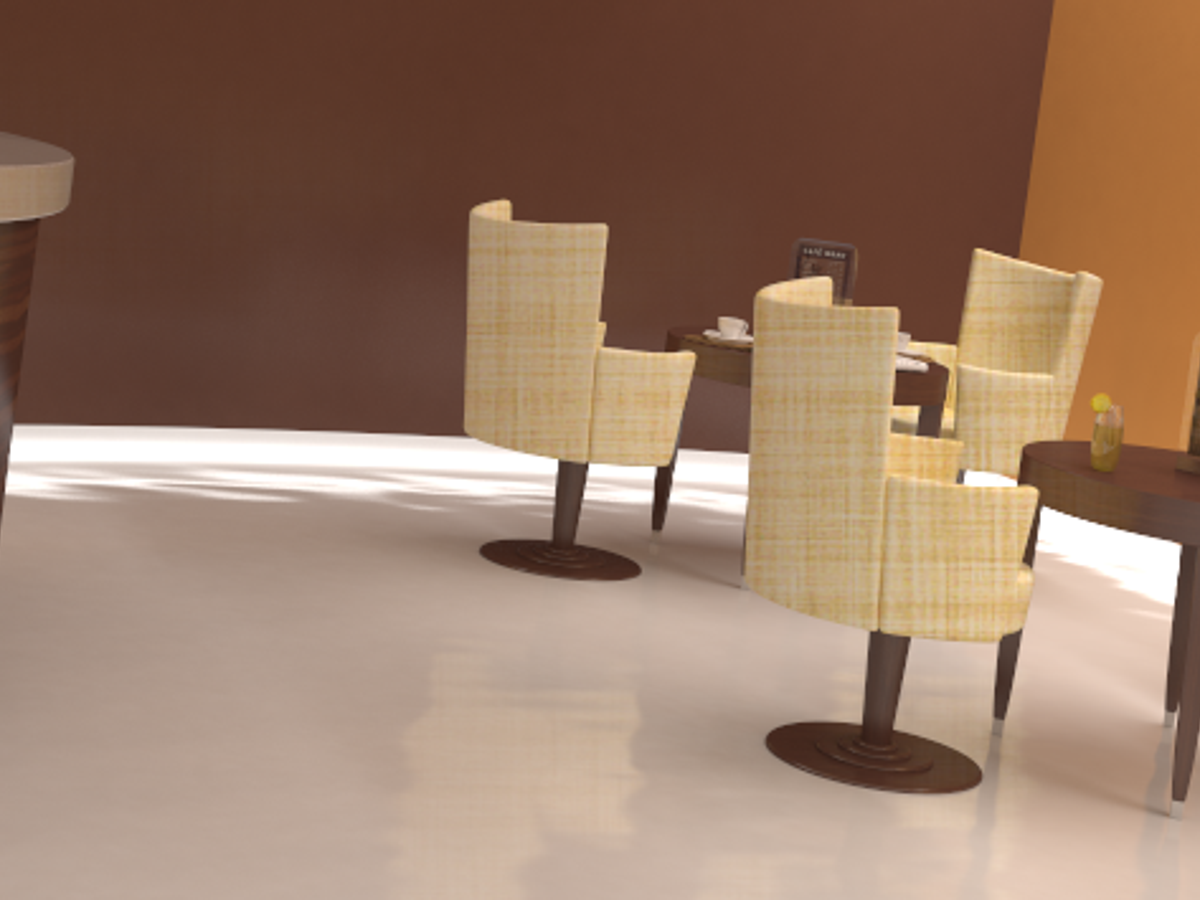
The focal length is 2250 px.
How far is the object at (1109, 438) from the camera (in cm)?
505.8
